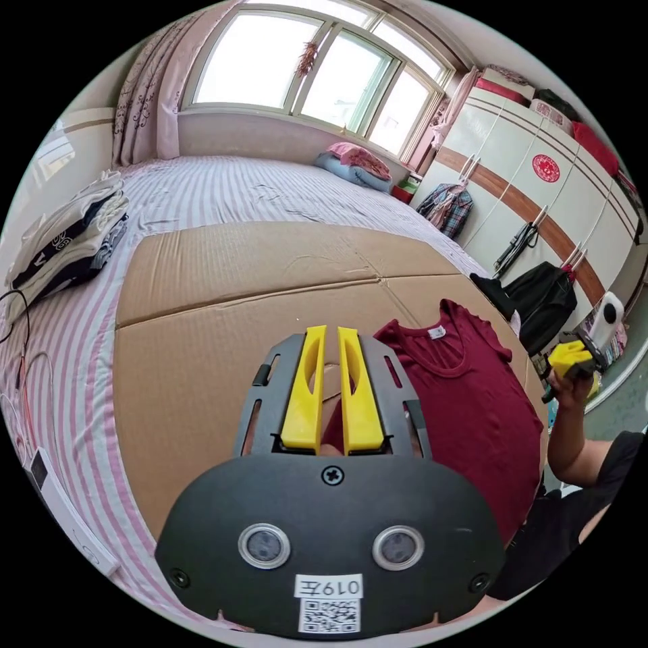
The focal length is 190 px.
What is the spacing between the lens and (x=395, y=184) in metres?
2.480

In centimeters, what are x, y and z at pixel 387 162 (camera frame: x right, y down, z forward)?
(89.0, -241.6, 204.1)

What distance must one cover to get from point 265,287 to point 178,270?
0.638 feet

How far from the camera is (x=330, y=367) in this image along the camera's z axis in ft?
0.978

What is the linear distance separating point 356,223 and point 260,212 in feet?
1.546

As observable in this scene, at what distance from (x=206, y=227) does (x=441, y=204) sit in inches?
107.57

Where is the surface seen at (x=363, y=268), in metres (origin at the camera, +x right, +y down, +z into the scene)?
(0.106, -0.172, 0.523)

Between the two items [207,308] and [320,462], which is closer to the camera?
[320,462]

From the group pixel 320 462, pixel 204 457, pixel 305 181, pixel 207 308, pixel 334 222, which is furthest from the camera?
pixel 305 181

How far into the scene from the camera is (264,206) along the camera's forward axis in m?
0.665

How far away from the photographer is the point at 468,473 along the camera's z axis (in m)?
0.228

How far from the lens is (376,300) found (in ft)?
1.484

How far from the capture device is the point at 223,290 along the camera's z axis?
32.1 centimetres

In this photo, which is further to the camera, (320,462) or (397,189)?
(397,189)

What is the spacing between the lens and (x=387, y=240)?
29.25 inches

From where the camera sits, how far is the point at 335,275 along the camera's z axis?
458mm

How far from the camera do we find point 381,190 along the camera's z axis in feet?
6.056

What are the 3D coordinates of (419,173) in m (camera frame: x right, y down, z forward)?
(1.539, -2.574, 2.285)

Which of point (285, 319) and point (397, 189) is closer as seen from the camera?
point (285, 319)

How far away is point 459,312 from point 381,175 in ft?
6.622

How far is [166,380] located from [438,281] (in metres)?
0.881

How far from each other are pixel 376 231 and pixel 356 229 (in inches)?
5.24

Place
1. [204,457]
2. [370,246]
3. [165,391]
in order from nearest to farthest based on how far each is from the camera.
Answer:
[204,457] → [165,391] → [370,246]
